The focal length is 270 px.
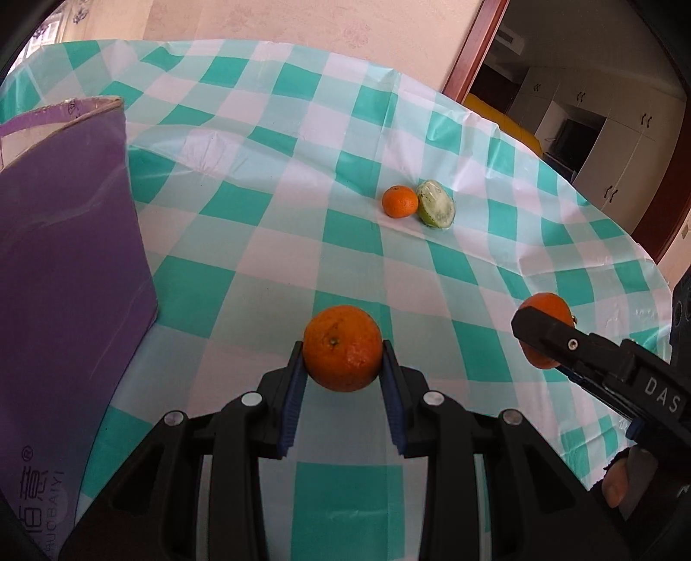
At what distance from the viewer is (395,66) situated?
529mm

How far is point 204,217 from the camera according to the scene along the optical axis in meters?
0.204

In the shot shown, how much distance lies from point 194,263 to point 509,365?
0.267 m

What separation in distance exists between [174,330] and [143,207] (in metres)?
0.144

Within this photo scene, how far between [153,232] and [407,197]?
25.5 centimetres

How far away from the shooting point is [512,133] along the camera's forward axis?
41.40 inches

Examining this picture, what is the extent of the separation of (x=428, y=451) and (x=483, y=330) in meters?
0.182

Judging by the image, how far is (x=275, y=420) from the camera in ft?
0.223

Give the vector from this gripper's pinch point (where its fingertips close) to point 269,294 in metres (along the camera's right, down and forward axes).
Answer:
(-0.049, -0.028, 0.041)

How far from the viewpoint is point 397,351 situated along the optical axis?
17.1 cm

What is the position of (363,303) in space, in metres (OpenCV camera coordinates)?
(0.014, 0.014, 0.192)

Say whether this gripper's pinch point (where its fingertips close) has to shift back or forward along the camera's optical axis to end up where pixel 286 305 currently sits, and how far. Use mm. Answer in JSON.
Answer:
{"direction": "forward", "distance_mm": 39}

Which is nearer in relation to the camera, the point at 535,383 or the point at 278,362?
the point at 278,362

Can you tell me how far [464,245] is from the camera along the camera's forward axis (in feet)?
1.034

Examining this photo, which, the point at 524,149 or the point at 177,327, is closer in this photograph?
the point at 177,327

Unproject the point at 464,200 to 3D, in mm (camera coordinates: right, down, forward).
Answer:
(175, -122, 346)

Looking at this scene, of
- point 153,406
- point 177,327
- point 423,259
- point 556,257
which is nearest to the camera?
point 153,406

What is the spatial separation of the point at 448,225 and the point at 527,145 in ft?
4.502

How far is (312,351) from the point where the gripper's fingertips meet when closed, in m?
0.033

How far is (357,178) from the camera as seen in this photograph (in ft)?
1.047

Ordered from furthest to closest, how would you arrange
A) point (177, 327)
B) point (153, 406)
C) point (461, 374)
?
1. point (461, 374)
2. point (177, 327)
3. point (153, 406)

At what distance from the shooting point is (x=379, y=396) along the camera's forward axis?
0.475 ft

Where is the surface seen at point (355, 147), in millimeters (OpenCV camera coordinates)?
(15, -180, 317)

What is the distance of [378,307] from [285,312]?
6.9 centimetres

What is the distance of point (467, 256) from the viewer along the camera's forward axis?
29.8 cm

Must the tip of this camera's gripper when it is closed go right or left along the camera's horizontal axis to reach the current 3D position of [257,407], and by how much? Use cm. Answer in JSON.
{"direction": "left", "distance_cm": 2.5}

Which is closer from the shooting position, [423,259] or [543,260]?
[423,259]
